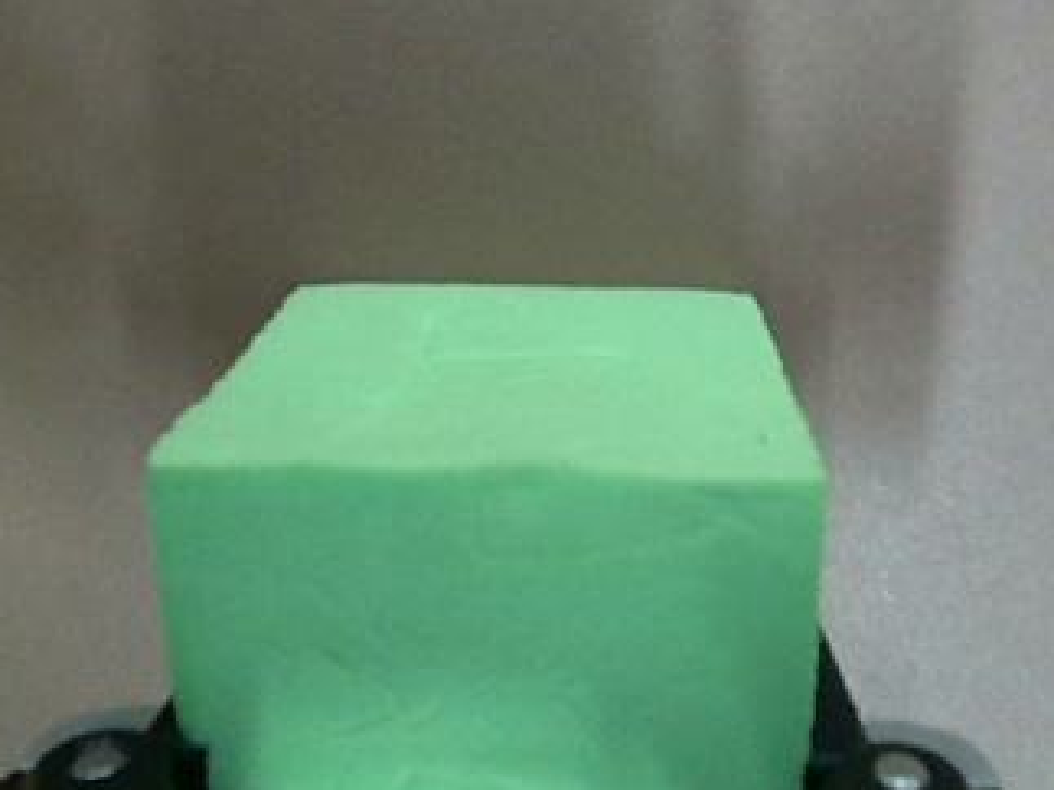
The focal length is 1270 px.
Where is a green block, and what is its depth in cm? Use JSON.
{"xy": [487, 533], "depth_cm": 10.7}
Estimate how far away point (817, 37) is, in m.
0.160
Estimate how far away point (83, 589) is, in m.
0.178
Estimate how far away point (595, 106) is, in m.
0.162
